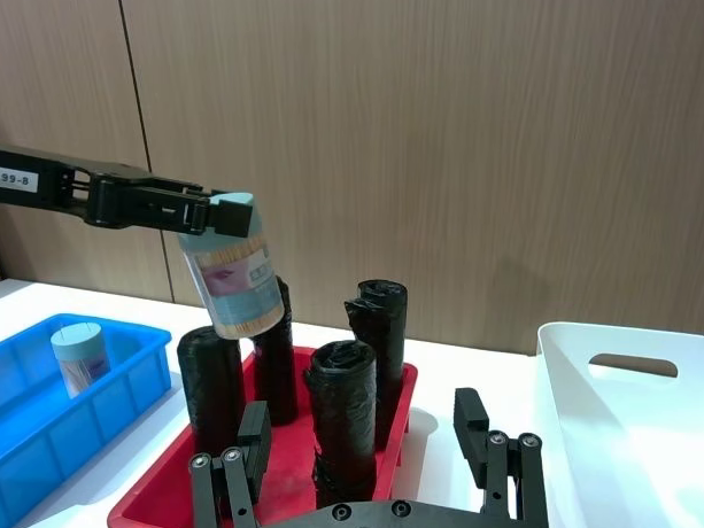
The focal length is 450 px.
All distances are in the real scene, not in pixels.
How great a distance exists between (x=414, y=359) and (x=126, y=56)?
1.896ft

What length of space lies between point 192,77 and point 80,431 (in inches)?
17.93

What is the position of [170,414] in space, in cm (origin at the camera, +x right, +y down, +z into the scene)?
(-20.2, 16.9, 49.9)

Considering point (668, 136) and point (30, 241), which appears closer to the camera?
point (668, 136)

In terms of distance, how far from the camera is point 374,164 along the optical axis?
57.9cm

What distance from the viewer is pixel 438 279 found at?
60.8cm

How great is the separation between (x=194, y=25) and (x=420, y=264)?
1.412 ft

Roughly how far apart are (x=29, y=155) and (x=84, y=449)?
12.91 inches

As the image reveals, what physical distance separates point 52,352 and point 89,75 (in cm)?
40.0

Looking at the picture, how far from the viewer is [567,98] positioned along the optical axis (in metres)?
0.487

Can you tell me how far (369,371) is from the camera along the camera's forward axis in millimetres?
304

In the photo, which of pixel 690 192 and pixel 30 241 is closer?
pixel 690 192

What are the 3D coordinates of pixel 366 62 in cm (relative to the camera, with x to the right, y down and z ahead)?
(1.8, -23.9, 53.7)

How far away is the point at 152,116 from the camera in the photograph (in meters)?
0.652

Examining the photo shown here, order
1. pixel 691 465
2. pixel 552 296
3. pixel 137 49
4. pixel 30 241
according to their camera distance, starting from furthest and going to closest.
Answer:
pixel 30 241, pixel 137 49, pixel 552 296, pixel 691 465

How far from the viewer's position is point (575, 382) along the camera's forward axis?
0.461 meters

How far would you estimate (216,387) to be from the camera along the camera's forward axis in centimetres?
33.0

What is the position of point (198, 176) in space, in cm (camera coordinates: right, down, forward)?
(-22.6, -12.9, 66.4)

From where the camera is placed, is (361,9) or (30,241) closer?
(361,9)

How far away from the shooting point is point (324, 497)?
328mm

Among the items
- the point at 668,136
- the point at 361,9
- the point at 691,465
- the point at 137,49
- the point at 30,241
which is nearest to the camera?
the point at 691,465

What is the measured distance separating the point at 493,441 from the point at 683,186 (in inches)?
19.15

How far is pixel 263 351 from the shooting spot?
0.445 m
